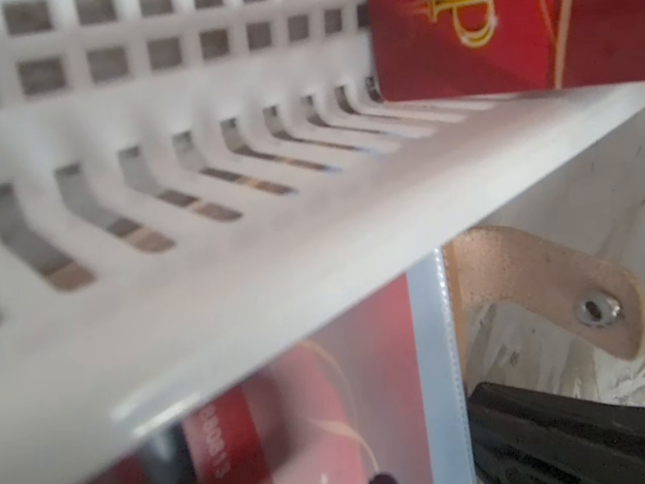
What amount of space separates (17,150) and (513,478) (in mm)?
141

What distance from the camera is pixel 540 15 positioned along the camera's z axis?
3.67 inches

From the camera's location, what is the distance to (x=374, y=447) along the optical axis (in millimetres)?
120

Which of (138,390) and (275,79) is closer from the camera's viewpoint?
(138,390)

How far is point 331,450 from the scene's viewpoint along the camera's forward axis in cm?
11.1

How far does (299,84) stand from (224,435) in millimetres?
60

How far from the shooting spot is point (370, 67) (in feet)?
0.380

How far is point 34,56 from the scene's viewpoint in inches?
2.73

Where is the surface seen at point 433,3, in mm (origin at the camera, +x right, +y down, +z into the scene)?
(20, -42, 102)

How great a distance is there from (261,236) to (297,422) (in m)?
0.051

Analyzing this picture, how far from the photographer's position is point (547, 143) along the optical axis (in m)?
0.093

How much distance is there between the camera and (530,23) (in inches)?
3.73

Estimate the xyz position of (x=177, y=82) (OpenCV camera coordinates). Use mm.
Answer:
(-24, -24, 85)

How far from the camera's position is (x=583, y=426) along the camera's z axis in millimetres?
150

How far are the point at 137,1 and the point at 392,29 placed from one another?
0.051 m

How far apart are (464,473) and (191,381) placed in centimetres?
12.1

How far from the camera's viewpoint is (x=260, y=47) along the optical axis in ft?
0.312

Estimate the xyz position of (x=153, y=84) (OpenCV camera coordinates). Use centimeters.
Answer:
(-2.6, -2.3, 8.2)

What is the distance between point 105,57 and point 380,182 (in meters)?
0.043
